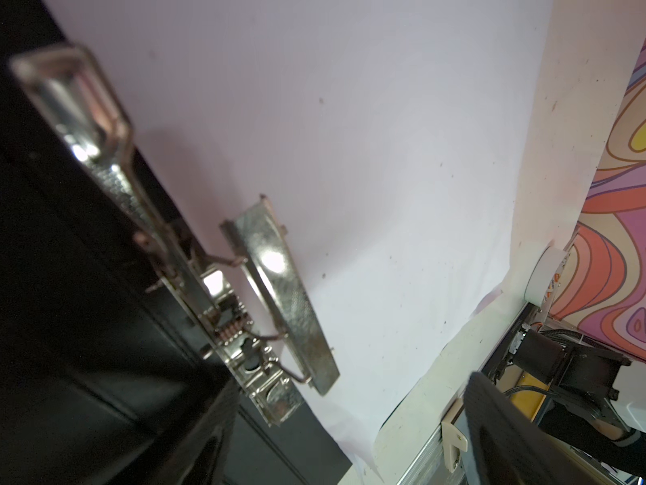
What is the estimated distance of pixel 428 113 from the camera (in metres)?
0.108

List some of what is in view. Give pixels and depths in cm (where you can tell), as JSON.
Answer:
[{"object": "lever", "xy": [70, 96]}, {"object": "clip", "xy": [280, 294], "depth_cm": 7.1}]

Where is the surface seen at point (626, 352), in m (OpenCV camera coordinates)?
(0.720, 0.244, 0.582)

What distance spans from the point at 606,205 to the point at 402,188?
65.5 centimetres

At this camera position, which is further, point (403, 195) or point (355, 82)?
point (403, 195)

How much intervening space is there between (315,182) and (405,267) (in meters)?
0.074

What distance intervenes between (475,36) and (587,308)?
0.800 m

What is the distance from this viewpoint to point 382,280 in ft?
0.429

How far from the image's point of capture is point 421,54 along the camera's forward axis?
9.5 centimetres

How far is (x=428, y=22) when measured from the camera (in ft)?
0.302

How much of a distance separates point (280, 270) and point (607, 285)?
0.813m

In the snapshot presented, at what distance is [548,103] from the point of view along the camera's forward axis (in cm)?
19.3

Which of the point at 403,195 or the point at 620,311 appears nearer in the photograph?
the point at 403,195

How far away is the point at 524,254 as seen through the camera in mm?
309

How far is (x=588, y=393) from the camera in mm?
329

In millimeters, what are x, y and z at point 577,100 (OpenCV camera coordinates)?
(246, -128, 238)

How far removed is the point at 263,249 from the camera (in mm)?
63

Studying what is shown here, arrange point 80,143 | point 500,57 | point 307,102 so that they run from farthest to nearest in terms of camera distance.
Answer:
point 500,57 > point 307,102 > point 80,143
